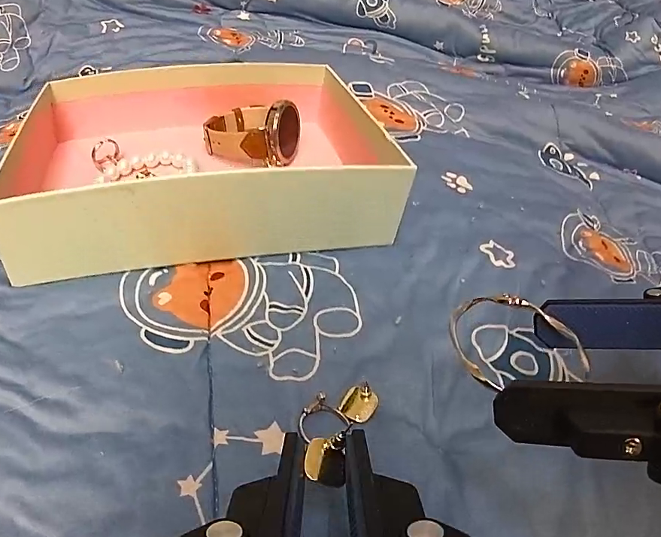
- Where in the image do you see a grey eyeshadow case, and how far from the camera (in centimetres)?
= Not in this picture
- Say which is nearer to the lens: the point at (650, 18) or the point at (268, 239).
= point at (268, 239)
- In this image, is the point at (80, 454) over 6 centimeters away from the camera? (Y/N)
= Y
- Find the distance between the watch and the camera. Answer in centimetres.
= 26.1
